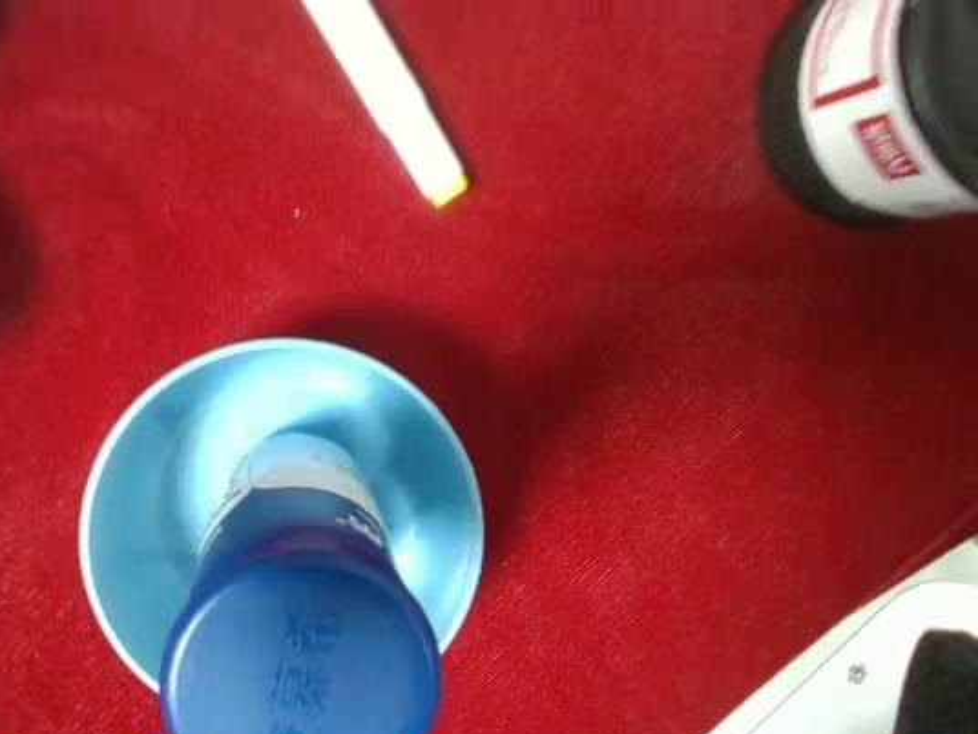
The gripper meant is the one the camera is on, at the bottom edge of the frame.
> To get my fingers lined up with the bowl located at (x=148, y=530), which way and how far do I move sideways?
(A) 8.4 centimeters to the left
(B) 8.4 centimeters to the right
A
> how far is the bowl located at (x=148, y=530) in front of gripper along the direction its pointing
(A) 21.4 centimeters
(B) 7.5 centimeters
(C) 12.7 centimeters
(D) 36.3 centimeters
A
